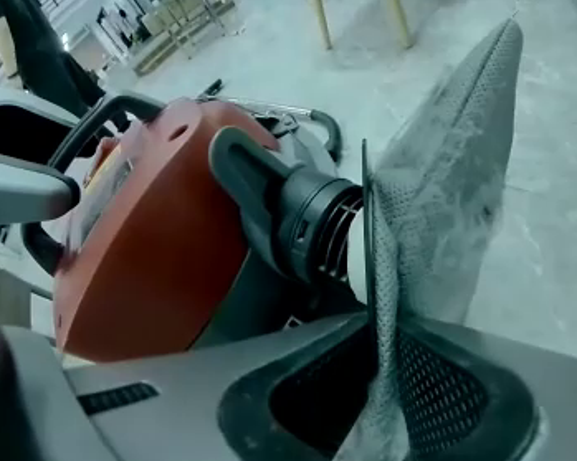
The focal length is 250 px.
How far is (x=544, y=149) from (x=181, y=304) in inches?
26.98

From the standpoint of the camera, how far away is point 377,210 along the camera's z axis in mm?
92

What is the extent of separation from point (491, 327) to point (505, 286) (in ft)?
0.26

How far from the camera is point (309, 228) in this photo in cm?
11.6

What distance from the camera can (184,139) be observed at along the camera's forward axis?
0.12 metres

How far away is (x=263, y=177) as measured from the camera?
0.13 m

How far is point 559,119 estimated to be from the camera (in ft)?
1.09

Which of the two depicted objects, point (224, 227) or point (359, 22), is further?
point (359, 22)

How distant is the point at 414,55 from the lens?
0.69 meters

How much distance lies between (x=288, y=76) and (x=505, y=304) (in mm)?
1162

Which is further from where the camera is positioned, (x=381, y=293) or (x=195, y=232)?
(x=195, y=232)

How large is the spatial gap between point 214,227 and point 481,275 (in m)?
0.45

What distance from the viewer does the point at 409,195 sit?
0.09 meters

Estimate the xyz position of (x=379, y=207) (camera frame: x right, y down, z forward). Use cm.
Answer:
(3.4, -0.9, 9.1)

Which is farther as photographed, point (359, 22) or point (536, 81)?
point (359, 22)

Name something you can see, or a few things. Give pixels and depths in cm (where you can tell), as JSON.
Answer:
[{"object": "hose port", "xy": [288, 210], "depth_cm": 12.5}, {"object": "thin grey sheet", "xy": [448, 171]}]

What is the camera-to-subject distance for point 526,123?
0.39 meters

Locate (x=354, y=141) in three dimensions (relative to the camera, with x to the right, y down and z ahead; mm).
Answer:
(174, -249, 652)
